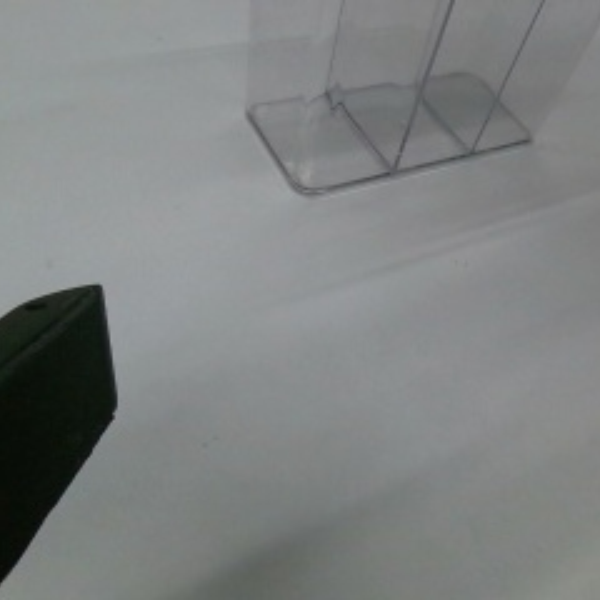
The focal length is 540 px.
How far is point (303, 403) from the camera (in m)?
0.16
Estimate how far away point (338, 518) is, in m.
0.14
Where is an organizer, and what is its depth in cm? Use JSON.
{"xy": [401, 86], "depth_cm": 18.8}
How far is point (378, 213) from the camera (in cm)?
21.2
